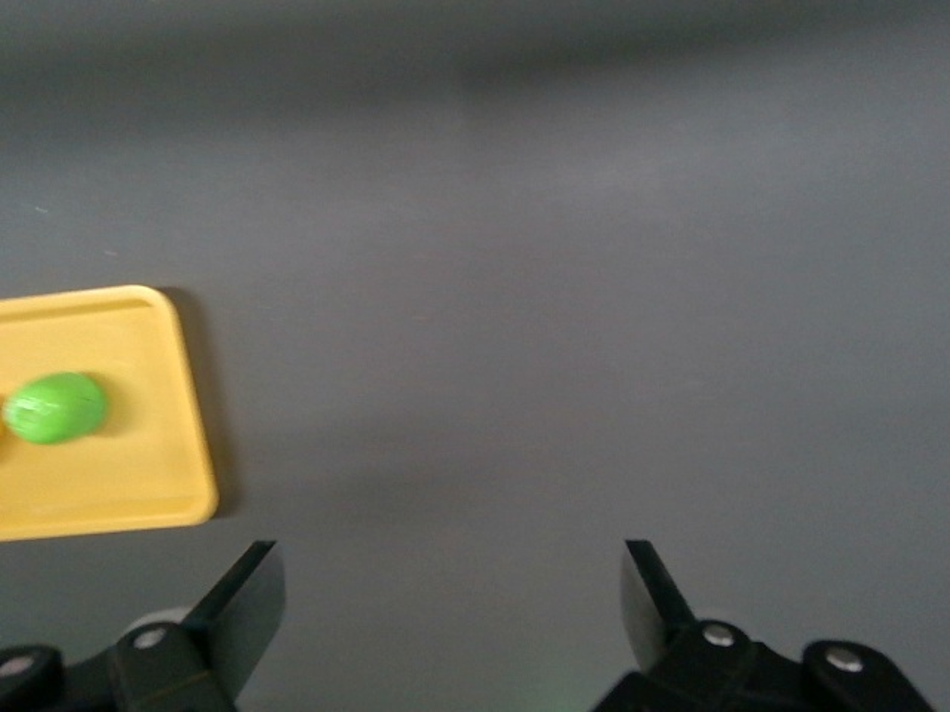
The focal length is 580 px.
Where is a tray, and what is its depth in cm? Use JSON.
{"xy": [140, 473], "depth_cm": 64.5}
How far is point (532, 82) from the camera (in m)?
0.543
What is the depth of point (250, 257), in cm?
58.9
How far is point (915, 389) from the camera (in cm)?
58.2
